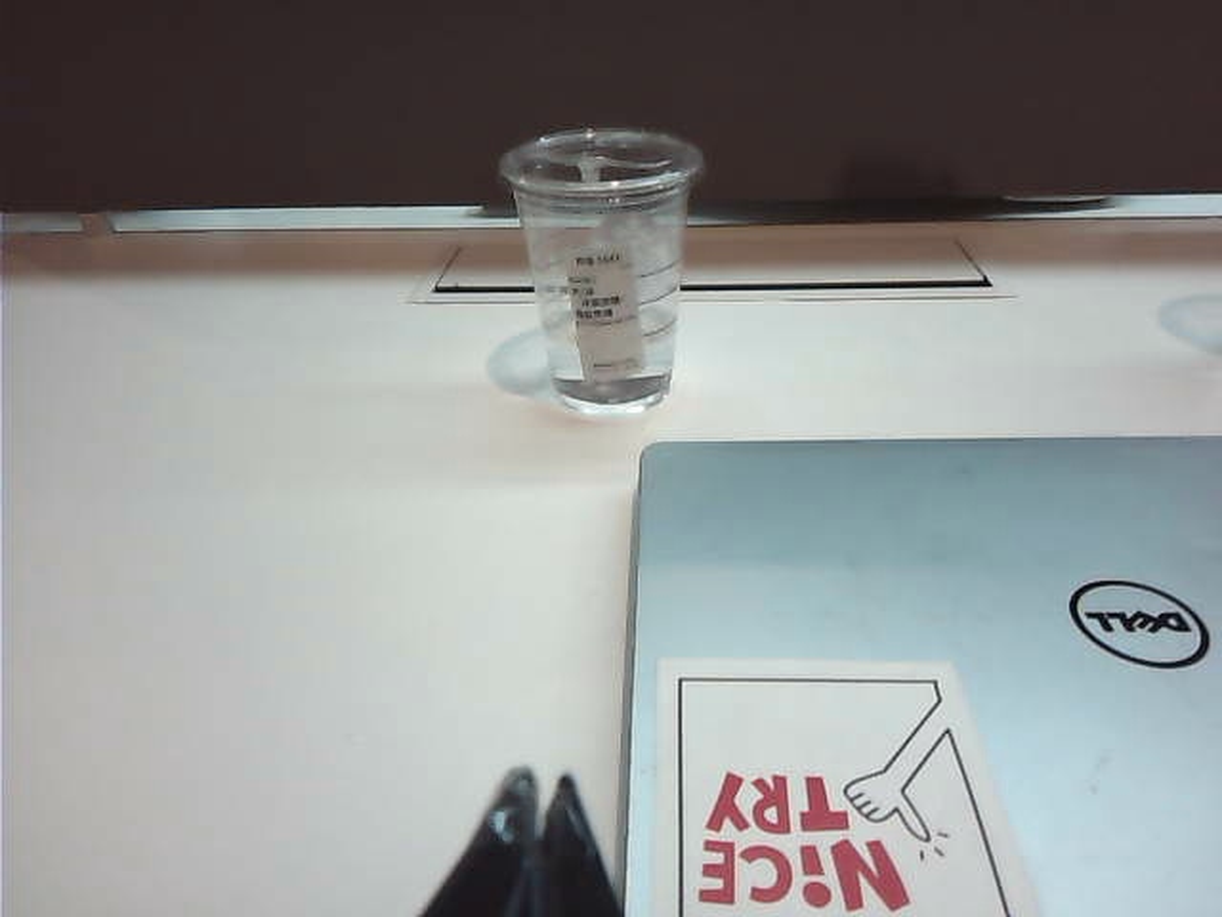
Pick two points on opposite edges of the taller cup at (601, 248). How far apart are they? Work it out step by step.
True span ≈ 13.9 cm
Edge pixels: (601, 128), (601, 413)
Span in pixels = 413 - 128 = 285 px
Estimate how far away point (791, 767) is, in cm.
24.1
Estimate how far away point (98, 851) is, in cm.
24.7
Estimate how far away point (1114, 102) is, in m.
0.617
